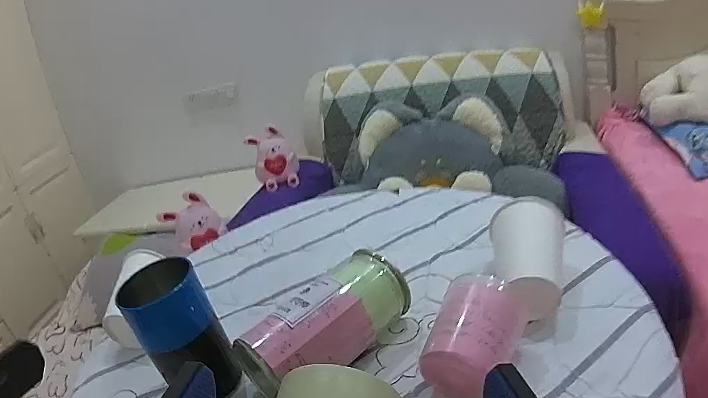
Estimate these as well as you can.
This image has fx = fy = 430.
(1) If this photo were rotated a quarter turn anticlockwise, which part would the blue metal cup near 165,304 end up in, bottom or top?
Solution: bottom
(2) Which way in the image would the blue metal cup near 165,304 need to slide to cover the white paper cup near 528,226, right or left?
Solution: right
